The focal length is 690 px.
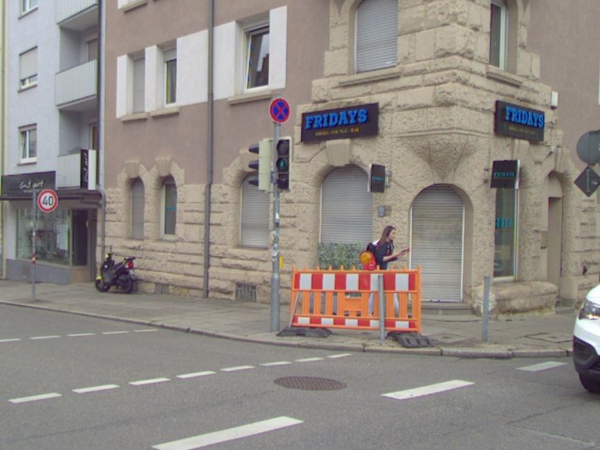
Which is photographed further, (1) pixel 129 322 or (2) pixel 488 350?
(1) pixel 129 322

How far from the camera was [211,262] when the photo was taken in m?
17.4

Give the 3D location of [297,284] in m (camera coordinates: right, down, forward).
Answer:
(-0.07, 0.96, 11.72)

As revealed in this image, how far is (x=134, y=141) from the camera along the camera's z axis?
65.0 ft

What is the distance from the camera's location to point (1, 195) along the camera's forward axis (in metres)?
26.6

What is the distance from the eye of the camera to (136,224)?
20.2 metres

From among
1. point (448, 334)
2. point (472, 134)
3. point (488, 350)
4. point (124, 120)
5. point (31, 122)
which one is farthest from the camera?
point (31, 122)

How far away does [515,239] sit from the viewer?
15.6m

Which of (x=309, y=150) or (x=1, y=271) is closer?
(x=309, y=150)

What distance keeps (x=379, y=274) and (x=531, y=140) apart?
17.8ft

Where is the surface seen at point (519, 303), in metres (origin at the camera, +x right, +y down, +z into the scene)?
(4.26, 1.50, 14.64)

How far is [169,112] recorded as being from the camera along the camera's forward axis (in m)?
18.5

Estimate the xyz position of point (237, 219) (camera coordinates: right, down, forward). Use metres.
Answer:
(-1.54, -0.14, 17.00)

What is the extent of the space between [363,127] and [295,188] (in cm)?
219

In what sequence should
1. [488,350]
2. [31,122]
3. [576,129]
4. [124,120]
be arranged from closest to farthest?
[488,350] → [576,129] → [124,120] → [31,122]

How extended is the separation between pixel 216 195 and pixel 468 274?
21.1 feet

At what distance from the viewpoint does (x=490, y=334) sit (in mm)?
11201

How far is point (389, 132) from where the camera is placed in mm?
13760

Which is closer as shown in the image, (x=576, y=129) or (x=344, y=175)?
(x=344, y=175)

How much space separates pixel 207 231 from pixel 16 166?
41.1ft

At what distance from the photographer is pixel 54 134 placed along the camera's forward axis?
76.8 ft

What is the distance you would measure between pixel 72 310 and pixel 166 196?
16.3 ft

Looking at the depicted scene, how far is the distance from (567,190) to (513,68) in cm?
383
